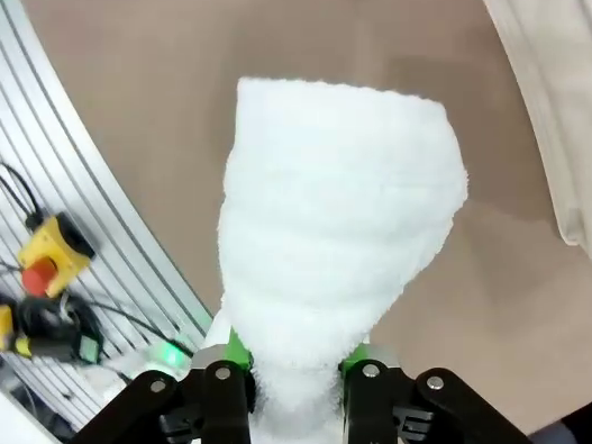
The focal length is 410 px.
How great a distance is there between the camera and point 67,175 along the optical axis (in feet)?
1.49

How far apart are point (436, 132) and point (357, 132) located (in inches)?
0.85

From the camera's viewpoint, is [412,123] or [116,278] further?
[116,278]

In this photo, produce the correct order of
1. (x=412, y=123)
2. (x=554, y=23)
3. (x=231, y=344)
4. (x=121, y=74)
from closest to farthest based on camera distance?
1. (x=412, y=123)
2. (x=231, y=344)
3. (x=554, y=23)
4. (x=121, y=74)

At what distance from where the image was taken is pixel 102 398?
59.4cm

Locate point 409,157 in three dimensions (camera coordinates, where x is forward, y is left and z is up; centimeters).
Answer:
(9.3, -2.7, 1.5)

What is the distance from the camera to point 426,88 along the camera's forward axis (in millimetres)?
275

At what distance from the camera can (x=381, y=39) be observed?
10.35 inches

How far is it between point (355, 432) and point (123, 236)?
46.6 cm

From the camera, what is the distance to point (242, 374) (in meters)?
0.10

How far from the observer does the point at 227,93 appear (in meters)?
0.28

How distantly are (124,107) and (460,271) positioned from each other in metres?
0.31

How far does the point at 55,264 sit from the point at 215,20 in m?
0.36

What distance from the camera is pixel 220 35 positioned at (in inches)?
10.41

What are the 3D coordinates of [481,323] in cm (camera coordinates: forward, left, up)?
(35.7, -17.9, -9.8)

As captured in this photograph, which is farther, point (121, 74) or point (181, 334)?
point (181, 334)

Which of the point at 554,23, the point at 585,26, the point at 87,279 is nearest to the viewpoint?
the point at 585,26

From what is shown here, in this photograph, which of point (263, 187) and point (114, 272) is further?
point (114, 272)

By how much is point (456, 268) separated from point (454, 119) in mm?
129

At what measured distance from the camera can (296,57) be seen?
0.886ft

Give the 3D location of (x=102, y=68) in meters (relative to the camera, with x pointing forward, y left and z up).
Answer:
(0.273, 0.149, 0.118)

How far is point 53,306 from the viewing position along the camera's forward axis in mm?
521
